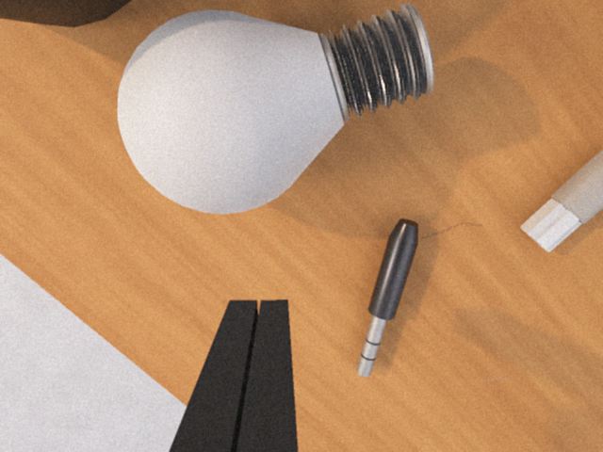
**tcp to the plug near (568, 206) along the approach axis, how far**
1.9in.

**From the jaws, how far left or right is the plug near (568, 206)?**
4.1in to the right.

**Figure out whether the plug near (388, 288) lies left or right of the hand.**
Right.

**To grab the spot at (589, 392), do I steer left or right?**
Right.

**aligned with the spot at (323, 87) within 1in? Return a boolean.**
False

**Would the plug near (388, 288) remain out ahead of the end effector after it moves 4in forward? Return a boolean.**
False

